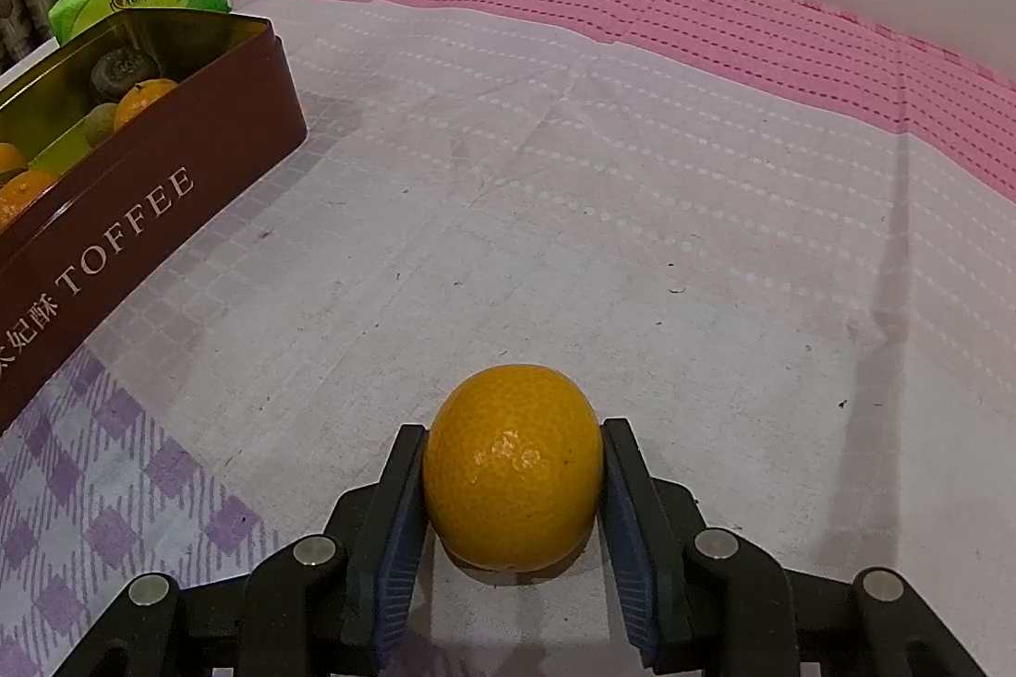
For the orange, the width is 33 millimetres.
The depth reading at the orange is 94 millimetres.
